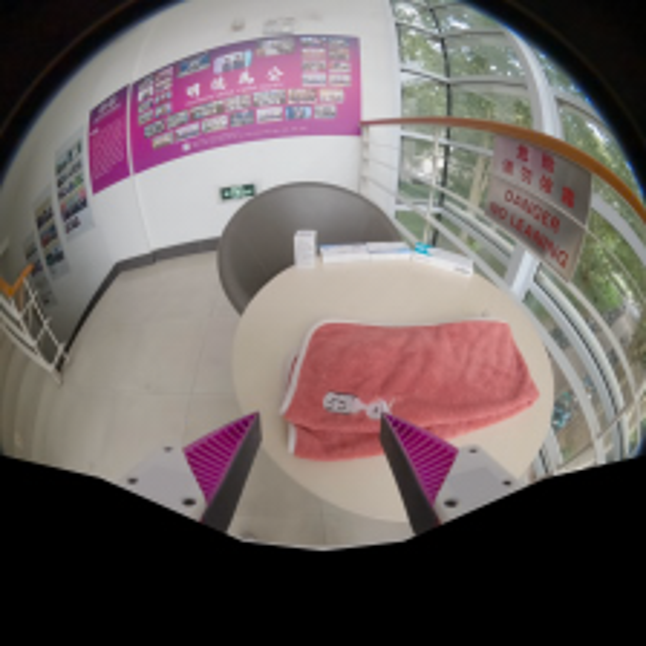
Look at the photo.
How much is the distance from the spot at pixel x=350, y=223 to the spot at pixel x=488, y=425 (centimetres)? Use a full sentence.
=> In the real scene, the spot at pixel x=350, y=223 and the spot at pixel x=488, y=425 are separated by 106.1 centimetres, point to point.
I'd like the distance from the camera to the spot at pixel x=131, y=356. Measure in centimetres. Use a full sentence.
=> The distance between the lens and the spot at pixel x=131, y=356 is 132.3 centimetres.
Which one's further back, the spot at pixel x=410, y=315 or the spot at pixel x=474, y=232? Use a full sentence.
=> Between the spot at pixel x=410, y=315 and the spot at pixel x=474, y=232, the more distant from the lens is the spot at pixel x=474, y=232.
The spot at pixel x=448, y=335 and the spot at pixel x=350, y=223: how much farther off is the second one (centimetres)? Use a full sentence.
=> The distance from the camera to the spot at pixel x=350, y=223 minus the distance to the spot at pixel x=448, y=335 comes out to 77.7 centimetres.
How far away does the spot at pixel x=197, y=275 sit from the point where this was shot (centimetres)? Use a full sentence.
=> The distance between the lens and the spot at pixel x=197, y=275 is 202.3 centimetres.
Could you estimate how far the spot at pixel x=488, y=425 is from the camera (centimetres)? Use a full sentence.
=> From the lens, the spot at pixel x=488, y=425 is about 25.9 centimetres away.
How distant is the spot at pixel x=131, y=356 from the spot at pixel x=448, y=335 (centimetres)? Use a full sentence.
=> Taking depth into account, the spot at pixel x=448, y=335 and the spot at pixel x=131, y=356 are 179.1 centimetres apart.
